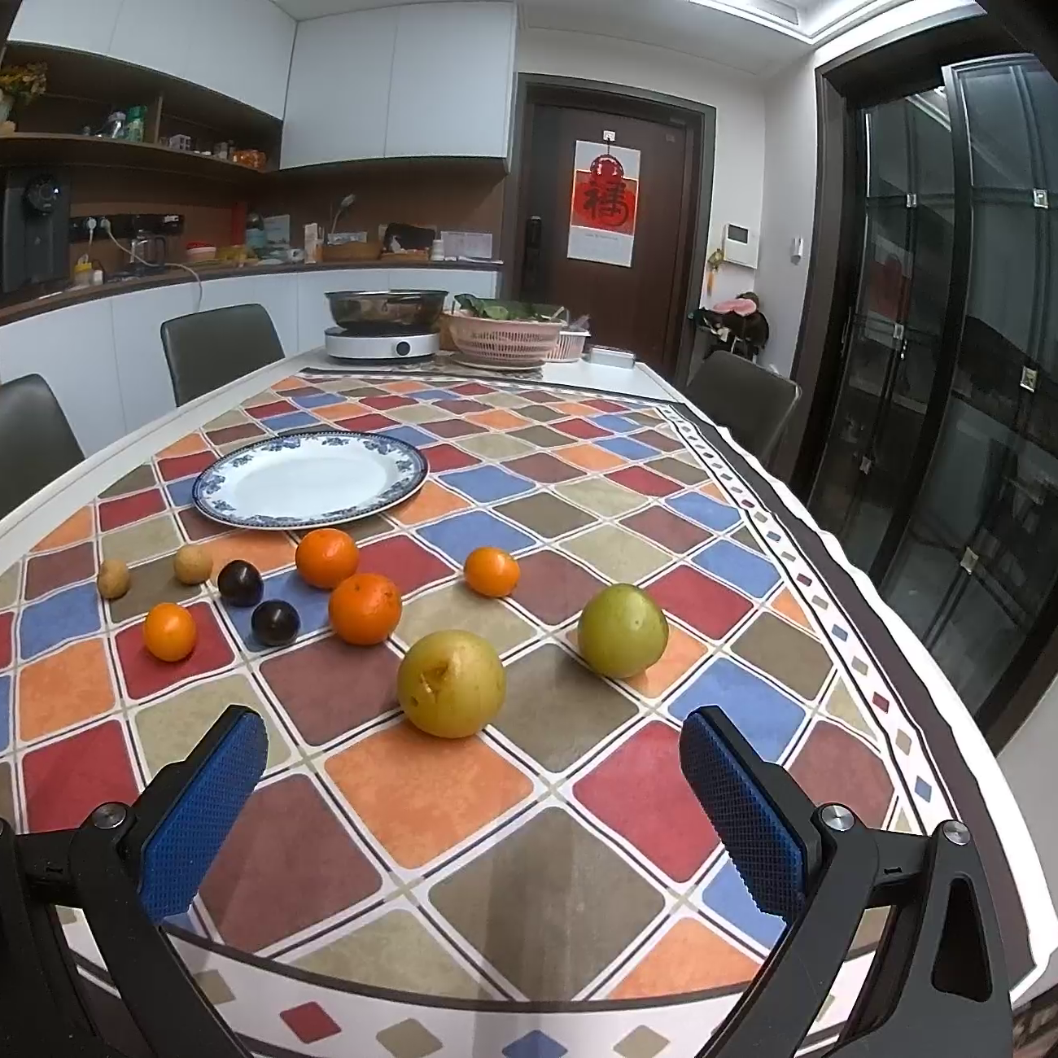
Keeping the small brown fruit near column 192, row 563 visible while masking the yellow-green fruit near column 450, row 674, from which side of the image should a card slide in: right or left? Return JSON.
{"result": "right"}

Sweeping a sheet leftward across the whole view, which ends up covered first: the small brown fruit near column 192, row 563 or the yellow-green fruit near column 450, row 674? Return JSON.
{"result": "the yellow-green fruit"}

